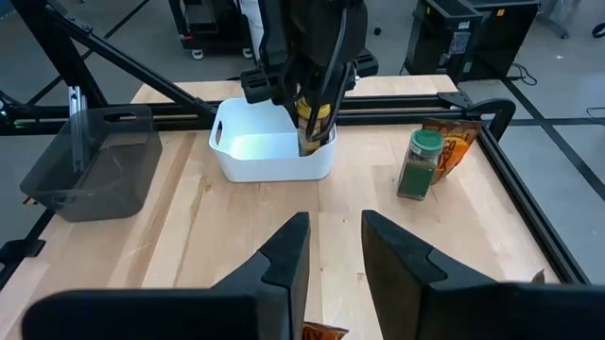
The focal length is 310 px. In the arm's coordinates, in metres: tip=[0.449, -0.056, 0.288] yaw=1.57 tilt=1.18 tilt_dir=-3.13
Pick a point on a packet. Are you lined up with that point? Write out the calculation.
Packet: pixel (452, 142)
Going straight down, the gripper lands: below the picture
Offset right in the picture ≈ 0.196 m
Offset up in the picture ≈ 0.285 m
Picture right, in the arm's axes = (cos(yaw), sin(yaw)) = (cos(1.57), sin(1.57)) = (0.001, 1.000)
Picture up, in the arm's axes = (-sin(yaw), cos(yaw)) = (-1.000, 0.001)
Move = offset right · picture right + offset up · picture up = 0.196 · (0.001, 1.000) + 0.285 · (-1.000, 0.001) = (-0.285, 0.196) m
Goal = tip + move = (0.449, -0.056) + (-0.285, 0.196) = (0.164, 0.140) m
Length of the move = √((-0.285)² + 0.196²) = 0.346 m
Lined up (within 0.02 m)? 0.346 ≥ 0.02, so no
